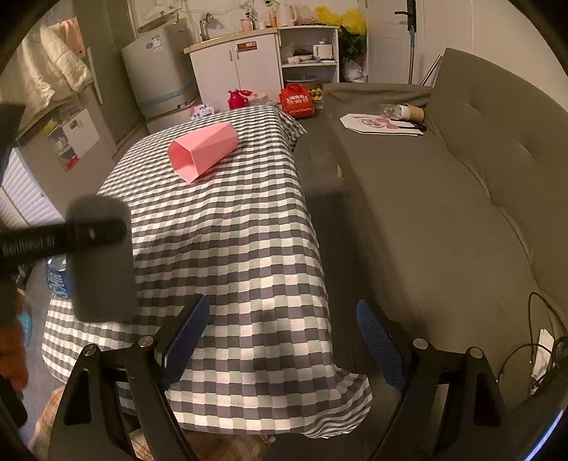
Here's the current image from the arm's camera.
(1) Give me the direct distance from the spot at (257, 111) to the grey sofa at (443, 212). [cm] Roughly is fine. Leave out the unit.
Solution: 53
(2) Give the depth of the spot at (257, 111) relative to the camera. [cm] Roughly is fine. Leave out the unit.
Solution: 43
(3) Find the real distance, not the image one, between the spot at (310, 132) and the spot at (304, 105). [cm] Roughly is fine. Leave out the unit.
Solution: 28
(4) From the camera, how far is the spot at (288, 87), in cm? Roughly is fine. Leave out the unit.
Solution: 146
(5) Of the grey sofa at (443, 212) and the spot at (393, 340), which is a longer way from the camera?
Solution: grey sofa at (443, 212)
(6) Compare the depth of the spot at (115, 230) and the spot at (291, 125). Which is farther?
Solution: spot at (291, 125)
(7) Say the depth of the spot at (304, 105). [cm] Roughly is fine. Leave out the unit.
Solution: 148
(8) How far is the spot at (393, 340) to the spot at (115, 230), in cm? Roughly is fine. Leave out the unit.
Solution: 19
